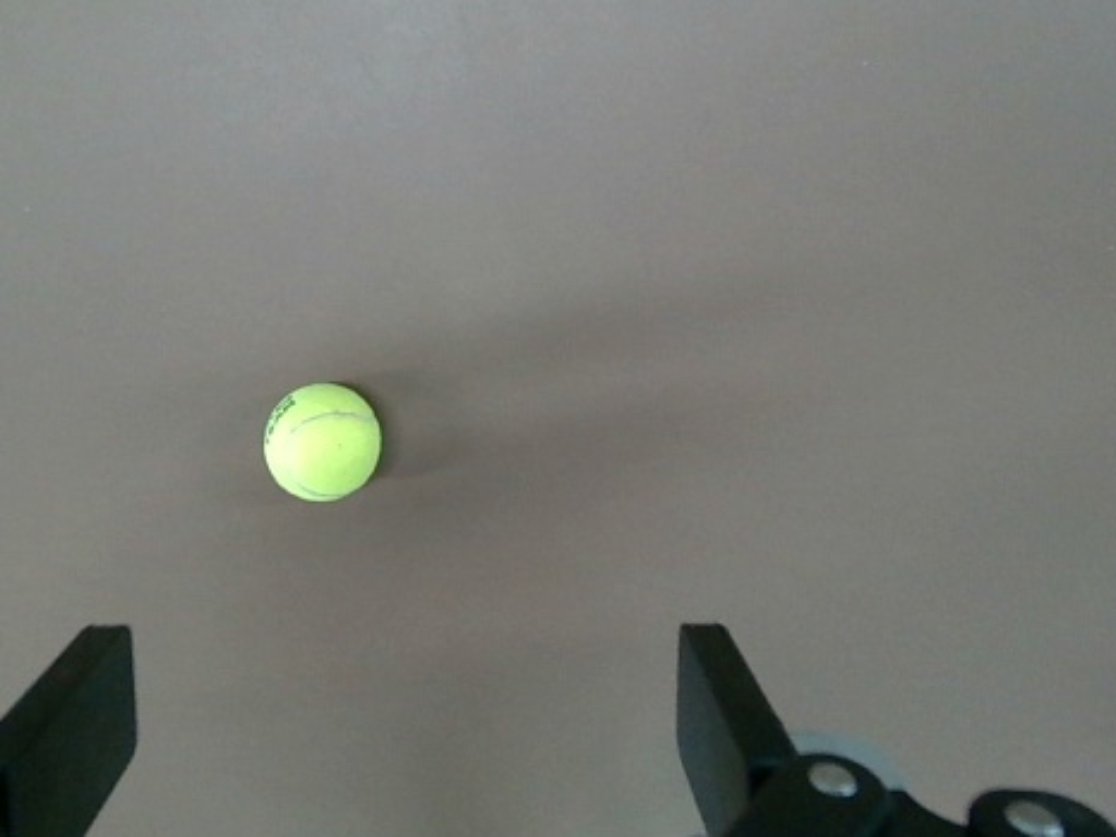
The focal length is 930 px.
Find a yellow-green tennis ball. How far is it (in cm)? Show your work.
Pixel: (322, 444)
Opposite edges: (262, 442), (382, 442)
Size in the image = 382 − 262 = 120 px
Physical size ≈ 6.7 cm
Depth = focal length × physical size / size in the image = 930 × 6.7 / 120 = 51.9 cm
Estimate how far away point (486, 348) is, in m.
0.560
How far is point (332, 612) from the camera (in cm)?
59.2
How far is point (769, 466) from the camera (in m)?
0.574
